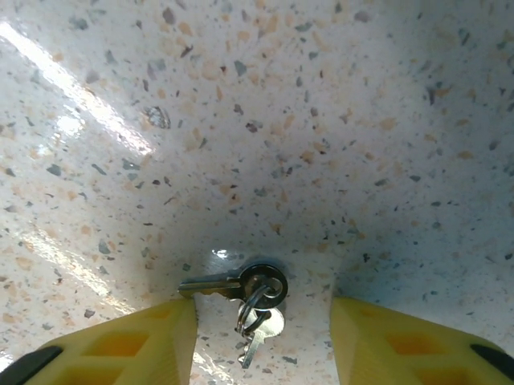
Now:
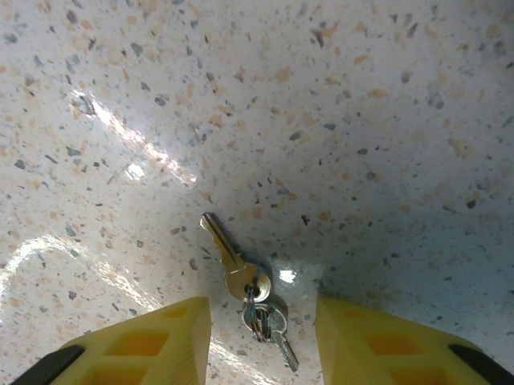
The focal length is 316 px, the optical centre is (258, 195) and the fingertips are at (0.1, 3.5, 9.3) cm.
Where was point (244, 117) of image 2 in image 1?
[337, 157]
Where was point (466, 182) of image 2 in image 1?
[510, 238]
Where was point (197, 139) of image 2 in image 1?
[281, 172]
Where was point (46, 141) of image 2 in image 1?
[97, 149]
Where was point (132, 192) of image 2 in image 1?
[193, 215]
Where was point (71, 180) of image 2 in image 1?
[120, 195]
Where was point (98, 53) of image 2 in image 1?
[191, 63]
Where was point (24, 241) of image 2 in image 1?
[39, 254]
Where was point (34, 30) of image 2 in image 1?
[115, 20]
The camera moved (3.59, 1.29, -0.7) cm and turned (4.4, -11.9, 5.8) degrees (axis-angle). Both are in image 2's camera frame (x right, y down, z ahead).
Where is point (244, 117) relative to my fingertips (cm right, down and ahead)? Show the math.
Same point in image 1: (337, 157)
Lens distortion: small
Without the rotation = (337, 157) rotated by (-4.4, 11.9, -5.8) degrees = (407, 168)
Disparity in x = 407 - 244 = 163 px
Pixels from centre = 407 - 258 = 149 px
Depth = (focal length * move right - pixels from centre * move ahead) / disparity = (316 * 3.59 - 149 * (-0.7)) / 163 = (1134.44 - (-104.3)) / 163 = 1238.74 / 163 = 7.6 cm
Right of the camera = (x - centre x) * depth / focal length = (244 - 258) * 7.6 / 316 = -0.3 cm
Down from the camera = (y - centre y) * depth / focal length = (117 - 195) * 7.6 / 316 = -1.9 cm
Offset = (right, down, depth) - fingertips = (-0.3, -1.9, 7.6) - (0.1, 3.5, 9.3) = (-0.4, -5.4, -1.7) cm
Between the fingers? no
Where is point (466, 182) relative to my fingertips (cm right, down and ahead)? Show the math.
Same point in image 1: (510, 238)
Lens distortion: small
Without the rotation = (510, 238) rotated by (-4.4, 11.9, -5.8) degrees = (651, 240)
Disparity in x = 651 - 466 = 185 px
Pixels from centre = 651 - 258 = 393 px
Depth = (focal length * move right - pixels from centre * move ahead) / disparity = (316 * 3.59 - 393 * (-0.7)) / 185 = (1134.44 - (-275.1)) / 185 = 1409.54 / 185 = 7.6 cm
Right of the camera = (x - centre x) * depth / focal length = (466 - 258) * 7.6 / 316 = 5.0 cm
Down from the camera = (y - centre y) * depth / focal length = (182 - 195) * 7.6 / 316 = -0.3 cm
Offset = (right, down, depth) - fingertips = (5.0, -0.3, 7.6) - (0.1, 3.5, 9.3) = (4.9, -3.8, -1.7) cm
Between the fingers? no
